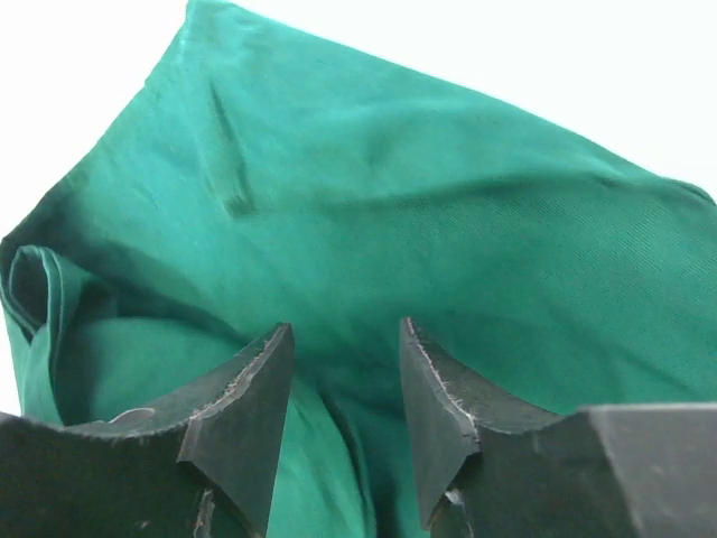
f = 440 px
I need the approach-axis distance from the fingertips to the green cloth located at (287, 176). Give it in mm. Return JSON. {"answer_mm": 65}
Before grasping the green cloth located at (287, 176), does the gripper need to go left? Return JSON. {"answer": true}
